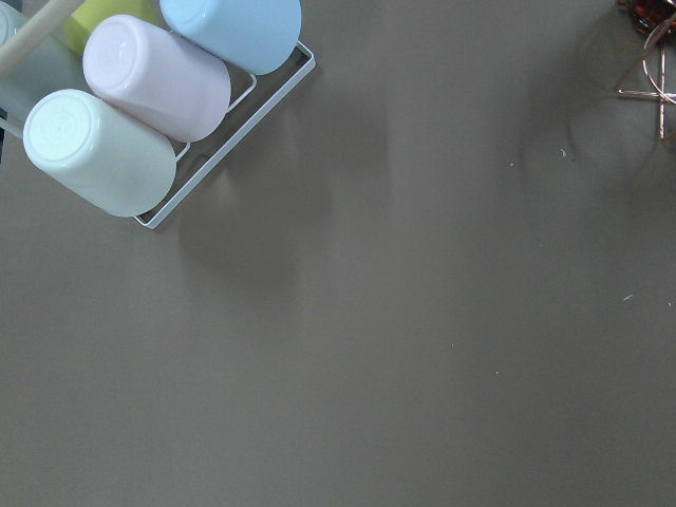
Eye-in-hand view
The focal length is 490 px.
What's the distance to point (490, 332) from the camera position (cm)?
From the viewpoint of this photo, point (490, 332) is 41.7 centimeters away.
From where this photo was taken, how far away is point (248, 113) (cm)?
In this image, the depth of point (248, 113) is roughly 47.2 centimeters.
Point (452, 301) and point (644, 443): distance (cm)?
The direct distance between point (452, 301) and point (644, 443) works out to 18.6 centimeters.
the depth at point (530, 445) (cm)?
Seen from the camera, point (530, 445) lies at a depth of 39.9 centimeters.
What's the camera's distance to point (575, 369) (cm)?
Point (575, 369) appears at a camera distance of 40.5 centimeters.
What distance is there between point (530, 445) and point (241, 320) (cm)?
The segment joining point (530, 445) and point (241, 320) has a length of 26.5 centimeters.
